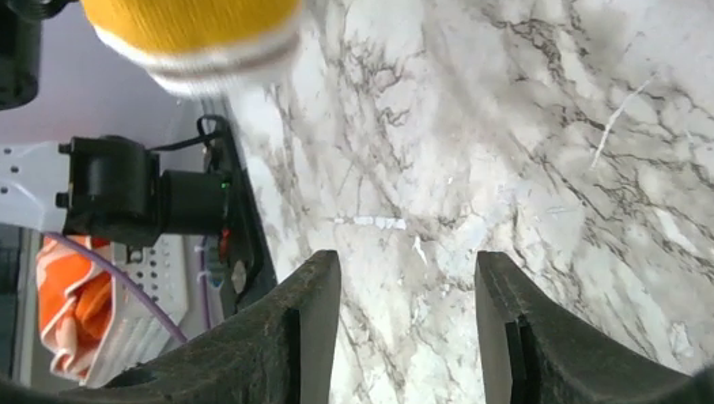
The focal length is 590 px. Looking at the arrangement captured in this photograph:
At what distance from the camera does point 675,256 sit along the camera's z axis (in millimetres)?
190

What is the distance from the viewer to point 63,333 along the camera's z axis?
81.0 cm

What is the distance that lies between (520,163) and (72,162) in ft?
1.342

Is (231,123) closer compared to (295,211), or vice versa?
(295,211)

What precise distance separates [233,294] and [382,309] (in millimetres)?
266

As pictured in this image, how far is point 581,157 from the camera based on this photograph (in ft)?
0.747

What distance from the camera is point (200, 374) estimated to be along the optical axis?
0.249ft

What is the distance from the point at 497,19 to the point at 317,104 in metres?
0.200

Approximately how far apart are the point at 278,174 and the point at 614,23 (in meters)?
0.344

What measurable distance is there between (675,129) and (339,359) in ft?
0.897

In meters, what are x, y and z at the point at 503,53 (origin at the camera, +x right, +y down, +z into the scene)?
(0.070, -0.070, 0.272)

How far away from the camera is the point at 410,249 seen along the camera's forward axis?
1.089 feet

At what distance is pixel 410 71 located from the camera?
34.2 centimetres

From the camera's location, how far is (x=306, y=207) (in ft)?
1.513

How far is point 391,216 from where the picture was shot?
13.84 inches

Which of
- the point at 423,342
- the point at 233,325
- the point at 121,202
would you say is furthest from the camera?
the point at 121,202

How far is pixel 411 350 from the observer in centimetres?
32.7

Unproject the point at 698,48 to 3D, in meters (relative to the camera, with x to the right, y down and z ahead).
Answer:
(0.116, -0.052, 0.184)

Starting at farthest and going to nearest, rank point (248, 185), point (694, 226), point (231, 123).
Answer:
point (231, 123), point (248, 185), point (694, 226)

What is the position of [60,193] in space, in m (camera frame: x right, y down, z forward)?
(-0.239, -0.007, 0.514)

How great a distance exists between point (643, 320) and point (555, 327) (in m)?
0.133

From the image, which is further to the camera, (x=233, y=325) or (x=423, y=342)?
(x=423, y=342)
